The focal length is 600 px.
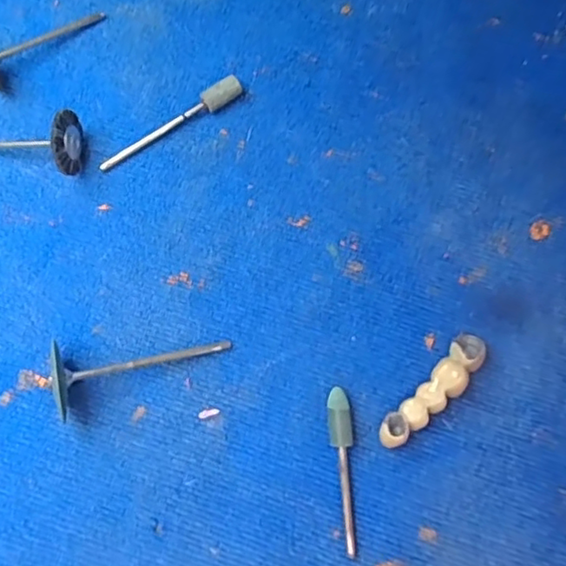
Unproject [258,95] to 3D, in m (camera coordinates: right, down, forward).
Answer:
(-0.008, -0.059, 0.181)

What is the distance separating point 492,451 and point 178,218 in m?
0.108

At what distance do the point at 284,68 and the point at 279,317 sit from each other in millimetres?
79

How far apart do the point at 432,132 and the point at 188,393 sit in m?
0.107

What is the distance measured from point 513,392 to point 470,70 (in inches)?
3.91

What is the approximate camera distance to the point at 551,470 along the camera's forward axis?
172 millimetres

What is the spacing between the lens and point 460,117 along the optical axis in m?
0.187

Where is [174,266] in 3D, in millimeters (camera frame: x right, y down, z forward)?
(-31, -5, 170)

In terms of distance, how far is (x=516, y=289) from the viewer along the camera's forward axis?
0.589ft

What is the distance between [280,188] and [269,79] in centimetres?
3.7

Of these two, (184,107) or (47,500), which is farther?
(184,107)

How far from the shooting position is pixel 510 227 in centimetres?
18.2

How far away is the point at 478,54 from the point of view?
7.52 inches

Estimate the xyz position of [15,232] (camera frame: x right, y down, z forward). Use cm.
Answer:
(-7.8, -1.5, 16.8)

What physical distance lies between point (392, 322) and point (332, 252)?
2.6 centimetres

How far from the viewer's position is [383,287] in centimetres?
17.5

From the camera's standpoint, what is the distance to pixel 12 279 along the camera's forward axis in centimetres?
16.6

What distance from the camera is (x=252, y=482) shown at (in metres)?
0.164

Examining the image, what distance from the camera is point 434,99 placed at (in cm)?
18.7

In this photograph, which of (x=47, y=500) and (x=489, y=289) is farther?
(x=489, y=289)
